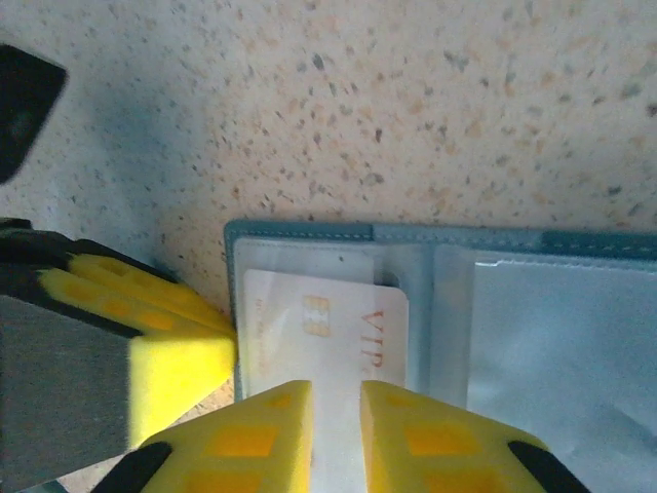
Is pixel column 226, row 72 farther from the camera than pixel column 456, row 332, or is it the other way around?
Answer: Pixel column 226, row 72.
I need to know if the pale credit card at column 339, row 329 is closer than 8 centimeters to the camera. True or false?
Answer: False.
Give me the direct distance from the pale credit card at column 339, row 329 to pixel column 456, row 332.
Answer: Approximately 3.1 centimeters.
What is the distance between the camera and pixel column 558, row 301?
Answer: Approximately 8.7 centimeters.
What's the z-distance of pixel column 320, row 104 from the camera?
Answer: Approximately 11.9 centimeters.
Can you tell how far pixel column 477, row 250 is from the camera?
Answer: Approximately 9.9 centimeters.
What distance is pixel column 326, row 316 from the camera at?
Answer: Approximately 11.3 centimeters.
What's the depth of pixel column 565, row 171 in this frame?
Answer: Approximately 8.8 centimeters.
